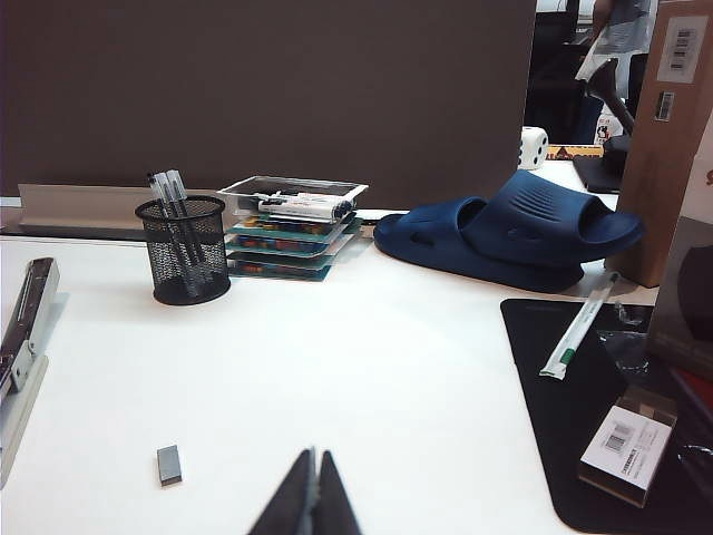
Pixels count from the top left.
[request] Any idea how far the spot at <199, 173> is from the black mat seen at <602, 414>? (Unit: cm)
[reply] 67.2 centimeters
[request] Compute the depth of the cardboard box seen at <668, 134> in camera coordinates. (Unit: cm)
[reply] 52.7 centimeters
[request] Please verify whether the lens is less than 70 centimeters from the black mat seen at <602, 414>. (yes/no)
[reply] Yes
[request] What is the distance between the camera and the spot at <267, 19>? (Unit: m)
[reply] 0.714 meters
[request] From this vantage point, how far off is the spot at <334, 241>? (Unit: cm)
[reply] 66.3 centimeters
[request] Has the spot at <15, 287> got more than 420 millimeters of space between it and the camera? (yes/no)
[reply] Yes
